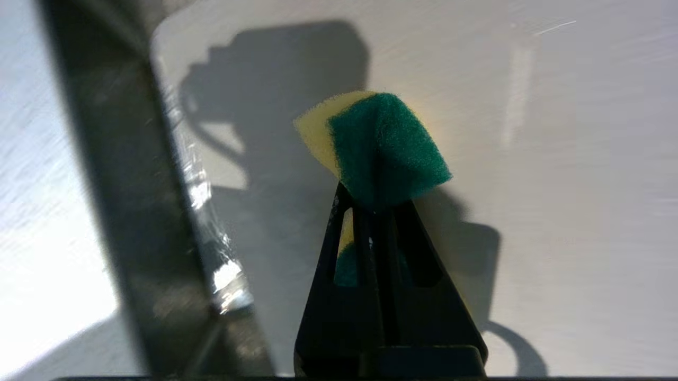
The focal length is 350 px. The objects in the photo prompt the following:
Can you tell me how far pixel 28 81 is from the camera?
262 mm

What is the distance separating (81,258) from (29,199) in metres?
0.059

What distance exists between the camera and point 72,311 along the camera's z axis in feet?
0.870

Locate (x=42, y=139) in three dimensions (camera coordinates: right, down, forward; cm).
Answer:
(-22.8, -4.1, 26.3)

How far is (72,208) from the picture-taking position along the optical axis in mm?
266

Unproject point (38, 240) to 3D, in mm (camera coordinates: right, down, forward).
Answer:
(-231, 36, 262)

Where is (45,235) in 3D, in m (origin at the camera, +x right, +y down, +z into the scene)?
(-0.226, 0.033, 0.262)

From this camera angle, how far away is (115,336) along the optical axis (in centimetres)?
27.1

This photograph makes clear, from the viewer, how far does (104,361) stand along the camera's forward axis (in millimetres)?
269

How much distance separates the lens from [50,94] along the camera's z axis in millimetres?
265

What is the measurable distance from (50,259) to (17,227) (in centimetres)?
3.3

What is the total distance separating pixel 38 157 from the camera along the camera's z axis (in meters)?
0.262

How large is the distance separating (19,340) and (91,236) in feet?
0.301

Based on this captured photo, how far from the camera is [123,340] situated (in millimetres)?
272

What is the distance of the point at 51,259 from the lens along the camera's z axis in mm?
263
